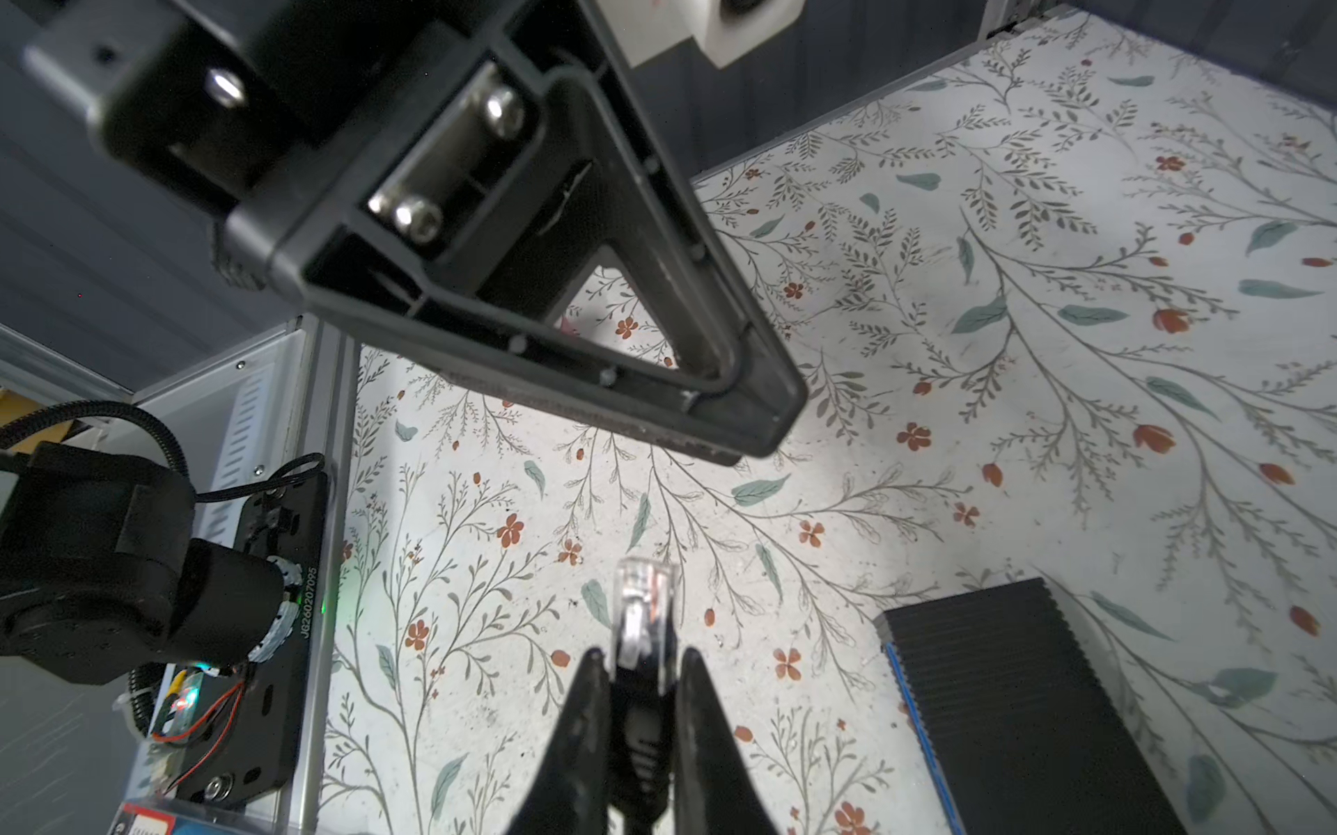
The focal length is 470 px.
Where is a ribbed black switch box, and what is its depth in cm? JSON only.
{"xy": [1037, 763], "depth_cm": 17.0}
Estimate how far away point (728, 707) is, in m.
0.23
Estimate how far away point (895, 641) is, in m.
0.20
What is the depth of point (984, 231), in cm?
32.2
